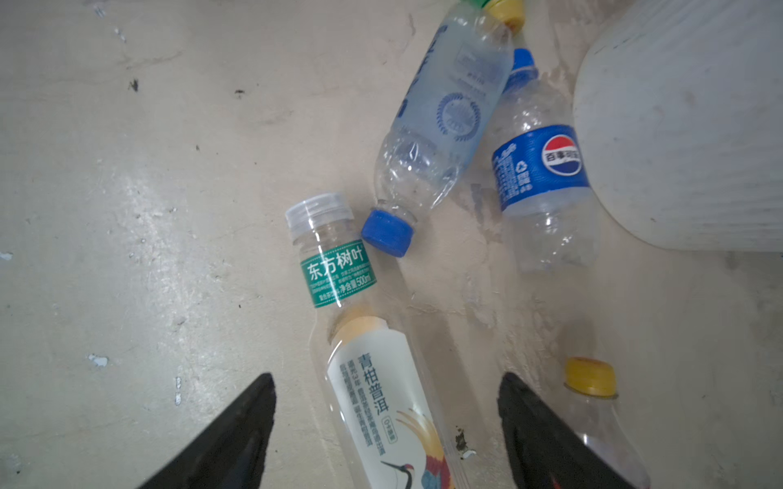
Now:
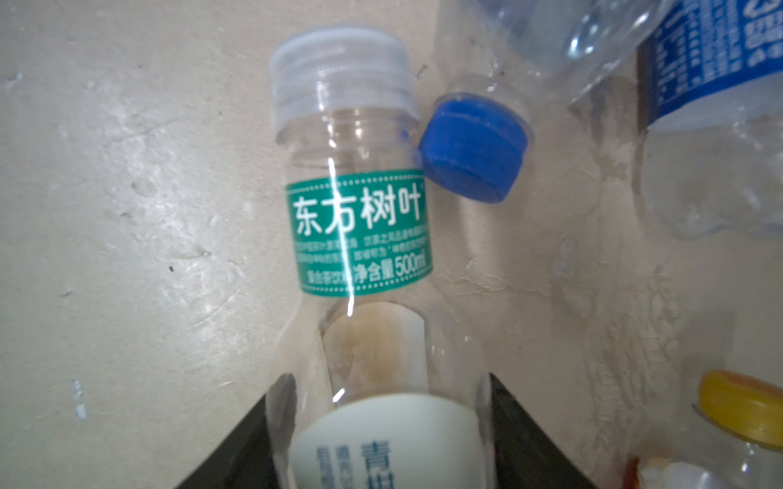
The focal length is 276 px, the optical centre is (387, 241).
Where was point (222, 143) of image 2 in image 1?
[272, 236]
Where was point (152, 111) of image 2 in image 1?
[237, 222]
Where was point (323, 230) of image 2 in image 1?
[323, 275]
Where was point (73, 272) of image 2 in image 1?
[186, 309]
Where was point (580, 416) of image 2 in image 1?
hidden
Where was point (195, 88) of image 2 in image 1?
[260, 209]
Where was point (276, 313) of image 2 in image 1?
[298, 331]
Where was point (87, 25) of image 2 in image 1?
[210, 184]
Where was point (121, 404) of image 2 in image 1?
[202, 393]
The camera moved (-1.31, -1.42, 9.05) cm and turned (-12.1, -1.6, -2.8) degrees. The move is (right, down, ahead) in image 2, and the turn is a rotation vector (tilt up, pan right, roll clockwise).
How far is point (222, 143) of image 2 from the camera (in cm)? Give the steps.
In image 1: (272, 236)
Lens distortion: small
Corrected for the turn = (272, 236) rotated by (12.1, 1.6, 2.8) degrees = (280, 171)
Disparity in x = 280 − 222 = 58 px
Pixels from centre = 280 − 387 = -107 px
Depth = (focal length × move right − pixels from centre × move ahead) ÷ disparity = (276 × (-1.31) − (-107) × 9.05) ÷ 58 = (-361.56 − (-968.35)) ÷ 58 = 606.79 ÷ 58 = 10.5 cm
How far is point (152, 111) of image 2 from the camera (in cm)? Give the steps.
In image 1: (237, 222)
Lens distortion: small, but non-square pixels can throw off triangulation
Depth by eye ≈ 10.1 cm
